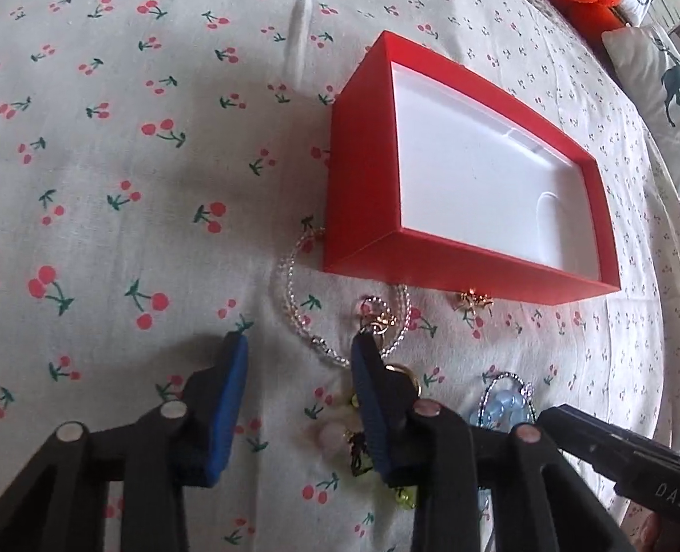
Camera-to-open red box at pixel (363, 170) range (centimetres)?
12.5

